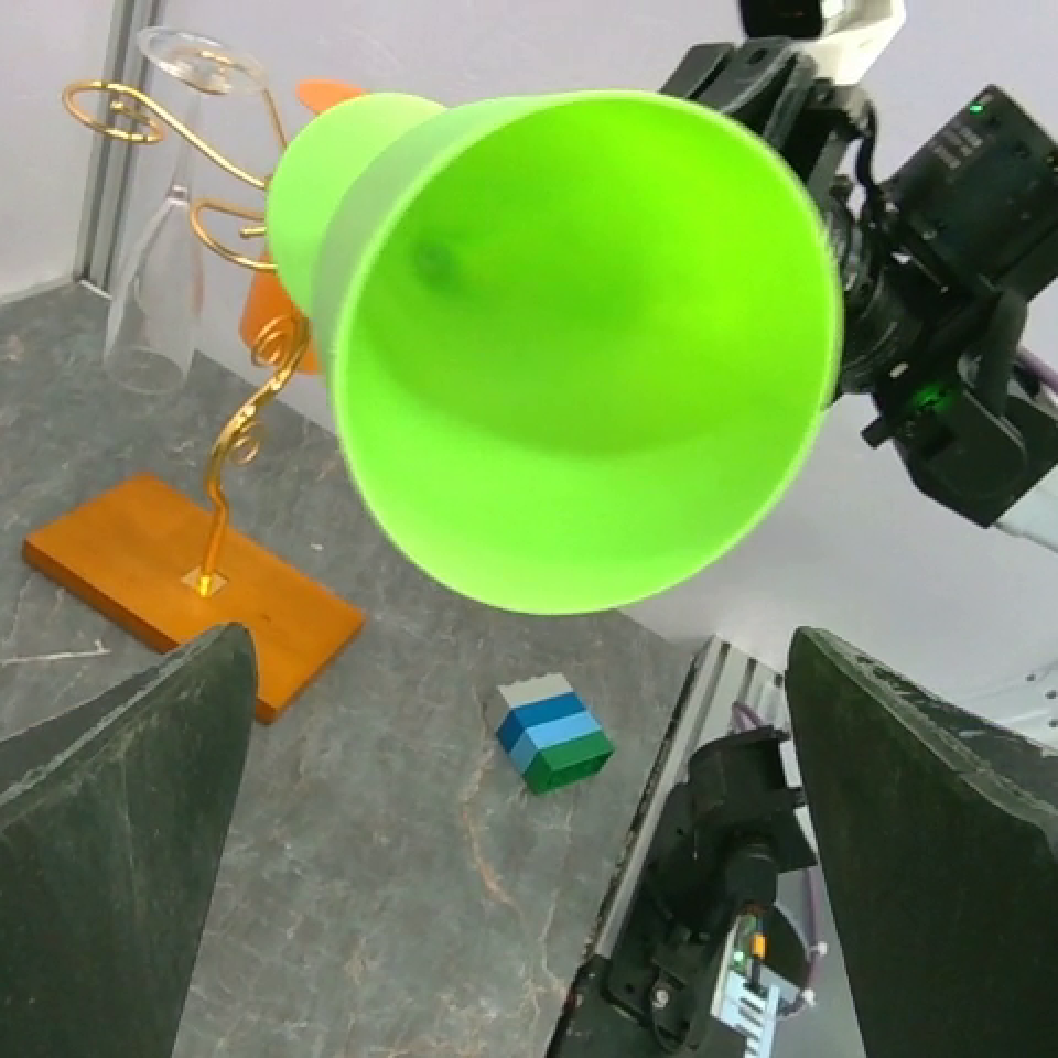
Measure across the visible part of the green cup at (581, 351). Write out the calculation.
Physical size ≈ 8.5 cm
Edge pixels: (323, 357), (836, 347)
Apparent size = √((836 - 323)² + (357 - 347)²) = 513 px
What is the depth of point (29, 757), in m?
0.092
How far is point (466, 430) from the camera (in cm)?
19.0
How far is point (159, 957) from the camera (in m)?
0.110
